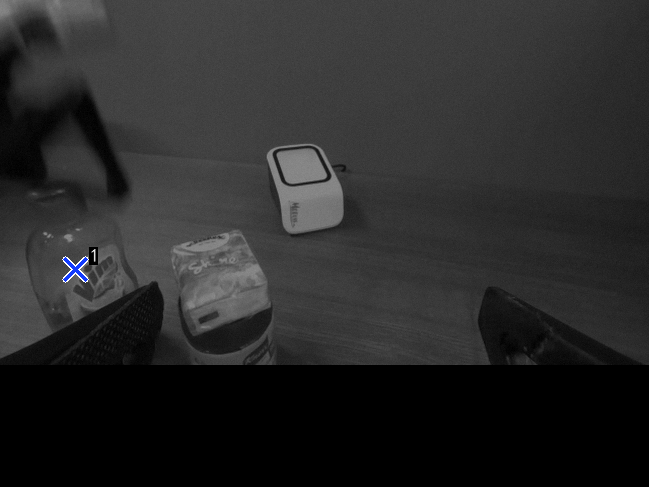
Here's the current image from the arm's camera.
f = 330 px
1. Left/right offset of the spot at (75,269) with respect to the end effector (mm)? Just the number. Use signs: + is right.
-173
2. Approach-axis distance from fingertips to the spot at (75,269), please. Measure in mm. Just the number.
109
